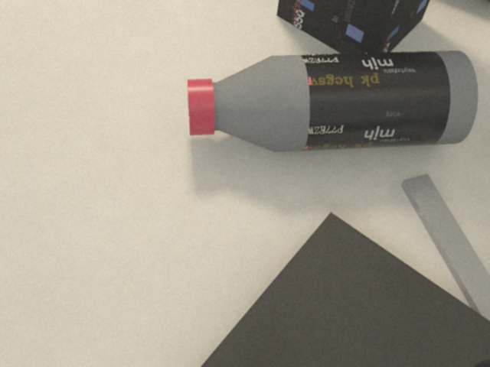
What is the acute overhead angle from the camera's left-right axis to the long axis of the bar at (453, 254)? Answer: 71 degrees.
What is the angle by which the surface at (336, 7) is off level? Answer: 90 degrees.
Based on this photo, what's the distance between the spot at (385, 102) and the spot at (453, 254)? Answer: 8.5 cm.
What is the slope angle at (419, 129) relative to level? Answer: 78 degrees.
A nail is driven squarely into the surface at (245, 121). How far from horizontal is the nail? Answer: 21 degrees.
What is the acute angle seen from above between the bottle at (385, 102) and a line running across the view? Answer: 6 degrees.
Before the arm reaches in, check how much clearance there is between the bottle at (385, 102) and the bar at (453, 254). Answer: 1.6 cm.
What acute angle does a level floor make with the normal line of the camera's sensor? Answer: 57 degrees.
